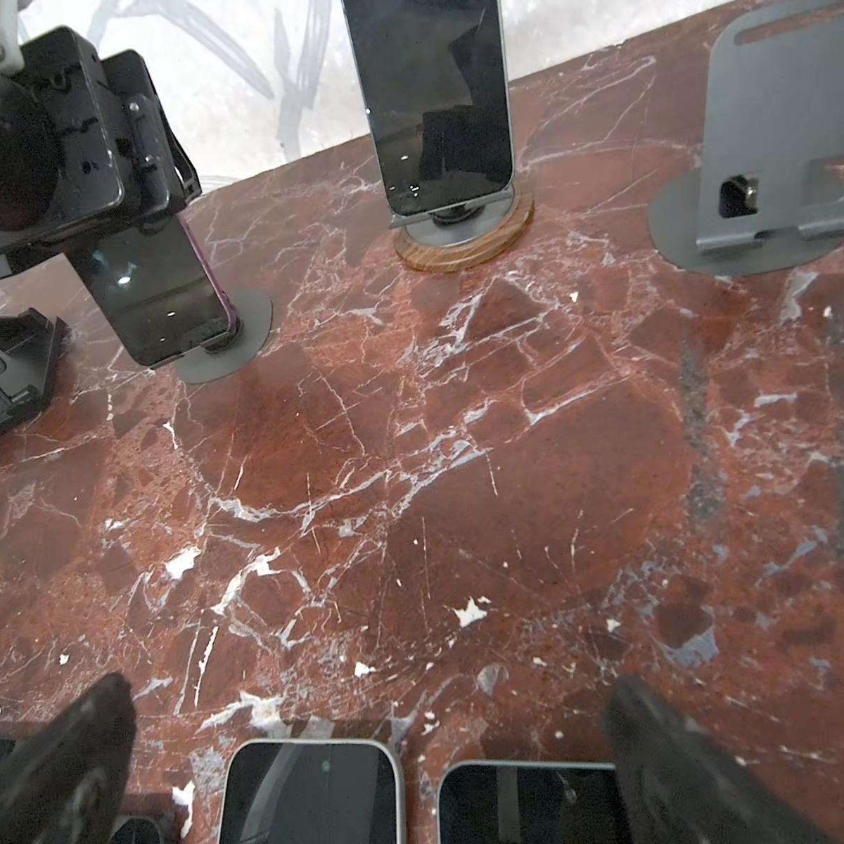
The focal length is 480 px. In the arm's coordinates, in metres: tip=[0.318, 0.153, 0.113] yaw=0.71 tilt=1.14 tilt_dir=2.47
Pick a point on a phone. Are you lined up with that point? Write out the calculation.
Phone: pixel (160, 292)
Where the gripper would land if lowered straight down: (466, 744)
Gap right in the picture ≈ -0.137 m
Gap up in the picture ≈ 0.212 m
Picture right, in the arm's axes = (cos(yaw), sin(yaw)) = (cos(0.71), sin(0.71)) = (0.758, 0.652)
Picture up, in the arm's axes = (-sin(yaw), cos(yaw)) = (-0.652, 0.758)
Move = gap right × picture right + gap up × picture up = -0.137 × (0.758, 0.652) + 0.212 × (-0.652, 0.758) = (-0.242, 0.071) m
New position = tip + move = (0.318, 0.153) + (-0.242, 0.071) = (0.076, 0.224) m
Length of the move = √((-0.242)² + 0.071²) = 0.252 m
Lined up (within 0.02 m)? 0.252 ≥ 0.02, so no
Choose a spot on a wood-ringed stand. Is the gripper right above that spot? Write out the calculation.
Wood-ringed stand: pixel (465, 234)
Where the gripper would land if lowered straight down: (466, 744)
Gap right in the picture ≈ 0.037 m
Gap up in the picture ≈ 0.255 m
Picture right, in the arm's axes = (cos(yaw), sin(yaw)) = (cos(0.71), sin(0.71)) = (0.758, 0.652)
Picture up, in the arm's axes = (-sin(yaw), cos(yaw)) = (-0.652, 0.758)
Move = gap right × picture right + gap up × picture up = 0.037 × (0.758, 0.652) + 0.255 × (-0.652, 0.758) = (-0.138, 0.217) m
New position = tip + move = (0.318, 0.153) + (-0.138, 0.217) = (0.180, 0.370) m
Length of the move = √((-0.138)² + 0.217²) = 0.257 m
Lined up (within 0.02 m)? 0.257 ≥ 0.02, so no
